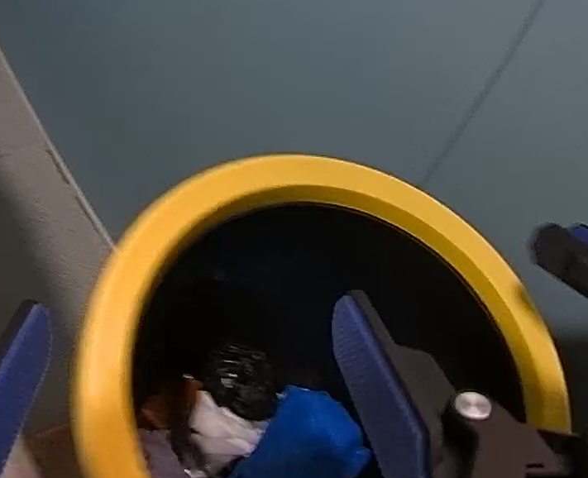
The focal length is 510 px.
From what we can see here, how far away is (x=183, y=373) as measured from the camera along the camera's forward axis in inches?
14.99

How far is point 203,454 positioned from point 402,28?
0.336 metres

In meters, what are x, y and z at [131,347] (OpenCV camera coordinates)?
(-0.061, 0.043, 0.186)

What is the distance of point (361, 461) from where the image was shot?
387 millimetres

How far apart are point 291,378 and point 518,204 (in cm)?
22.2

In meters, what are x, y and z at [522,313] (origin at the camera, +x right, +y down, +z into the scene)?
(0.145, 0.049, 0.296)

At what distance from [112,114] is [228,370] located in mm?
466

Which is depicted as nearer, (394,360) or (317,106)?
(394,360)

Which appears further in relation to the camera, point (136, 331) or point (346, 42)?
point (346, 42)

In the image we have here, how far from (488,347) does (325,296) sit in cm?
12.0

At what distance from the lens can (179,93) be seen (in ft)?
1.814

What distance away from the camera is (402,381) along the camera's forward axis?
0.090 m

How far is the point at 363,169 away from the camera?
306 mm

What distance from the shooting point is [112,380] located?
0.174m

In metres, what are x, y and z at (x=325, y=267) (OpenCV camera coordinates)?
(0.021, 0.019, 0.339)

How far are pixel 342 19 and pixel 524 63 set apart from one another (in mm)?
150

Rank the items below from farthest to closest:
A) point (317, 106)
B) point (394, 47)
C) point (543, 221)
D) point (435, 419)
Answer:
point (317, 106)
point (394, 47)
point (543, 221)
point (435, 419)

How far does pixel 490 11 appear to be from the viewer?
283 mm

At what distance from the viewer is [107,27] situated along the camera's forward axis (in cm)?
61.9

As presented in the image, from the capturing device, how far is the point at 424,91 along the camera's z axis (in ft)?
1.124

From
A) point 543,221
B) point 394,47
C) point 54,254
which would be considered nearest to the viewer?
point 543,221

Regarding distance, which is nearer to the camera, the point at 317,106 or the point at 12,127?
the point at 317,106

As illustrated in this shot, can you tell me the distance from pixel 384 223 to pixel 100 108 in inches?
22.12
